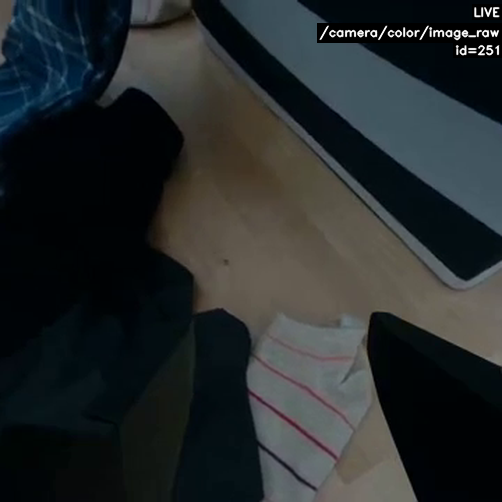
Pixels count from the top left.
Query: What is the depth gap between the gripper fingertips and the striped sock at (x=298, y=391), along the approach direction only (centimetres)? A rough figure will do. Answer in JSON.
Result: {"estimate_cm": 13}
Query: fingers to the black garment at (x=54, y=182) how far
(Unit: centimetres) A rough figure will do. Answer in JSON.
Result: {"estimate_cm": 23}
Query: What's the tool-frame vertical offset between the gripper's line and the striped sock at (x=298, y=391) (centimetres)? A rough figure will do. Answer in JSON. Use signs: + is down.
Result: {"down_cm": 12}
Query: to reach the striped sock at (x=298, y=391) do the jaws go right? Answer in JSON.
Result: {"estimate": true}
